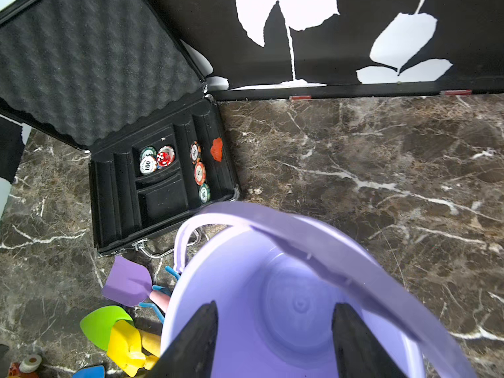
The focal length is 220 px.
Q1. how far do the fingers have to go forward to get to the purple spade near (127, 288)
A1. Roughly 0.222 m.

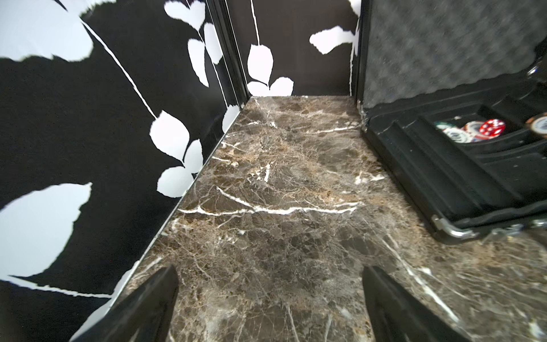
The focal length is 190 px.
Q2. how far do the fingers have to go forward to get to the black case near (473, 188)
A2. Roughly 0.138 m.

